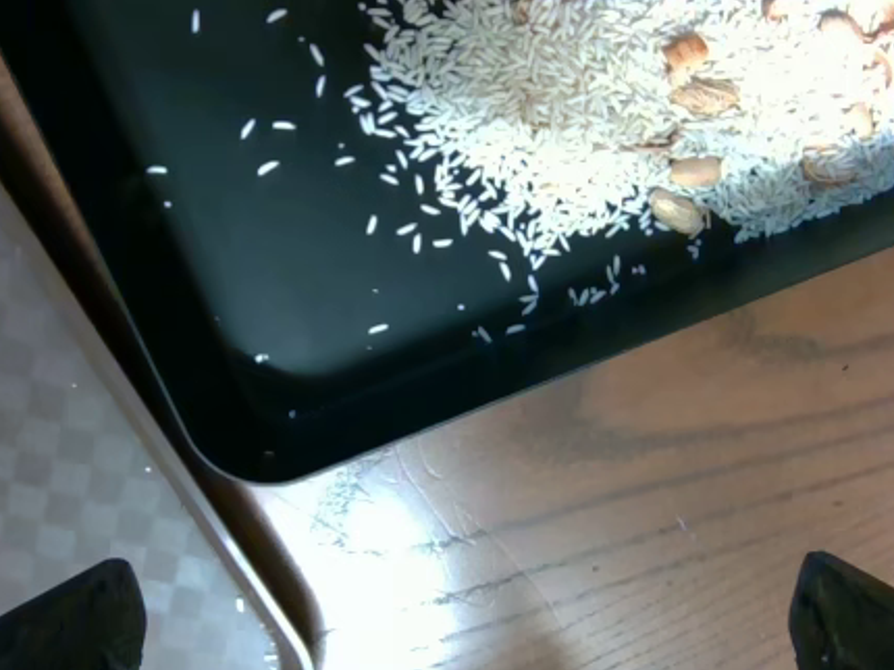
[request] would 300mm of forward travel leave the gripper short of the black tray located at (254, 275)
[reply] No
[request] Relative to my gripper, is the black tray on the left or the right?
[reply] Left.
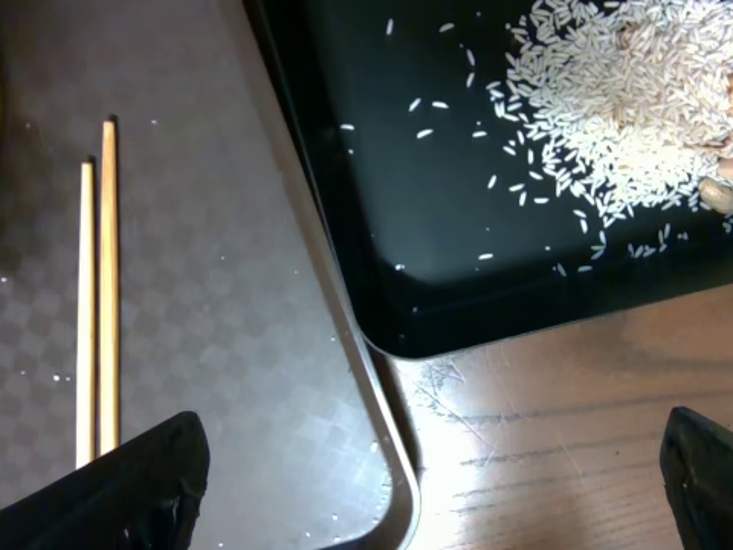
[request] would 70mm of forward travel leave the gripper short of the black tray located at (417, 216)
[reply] Yes
